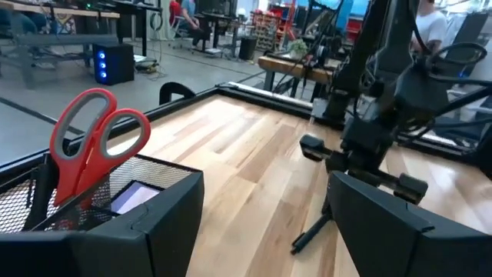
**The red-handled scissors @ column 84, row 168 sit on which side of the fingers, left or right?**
Left

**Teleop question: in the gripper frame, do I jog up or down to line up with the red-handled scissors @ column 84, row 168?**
Down

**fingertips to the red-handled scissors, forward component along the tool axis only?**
3.6 in

